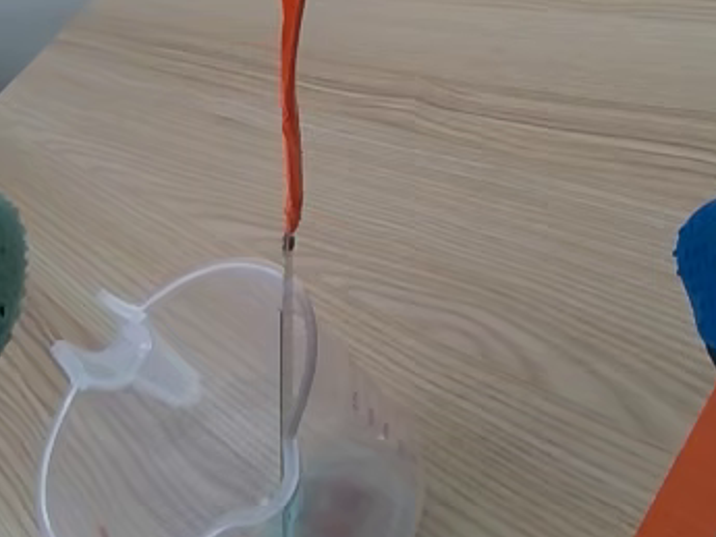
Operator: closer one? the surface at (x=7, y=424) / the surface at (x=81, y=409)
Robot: The surface at (x=81, y=409).
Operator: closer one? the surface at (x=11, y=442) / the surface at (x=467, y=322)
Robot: The surface at (x=467, y=322).
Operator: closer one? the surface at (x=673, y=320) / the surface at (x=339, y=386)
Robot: The surface at (x=339, y=386).
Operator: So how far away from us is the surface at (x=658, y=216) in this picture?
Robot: About 11.1 inches.
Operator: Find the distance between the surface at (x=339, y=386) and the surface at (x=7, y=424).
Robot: About 10.4 inches.
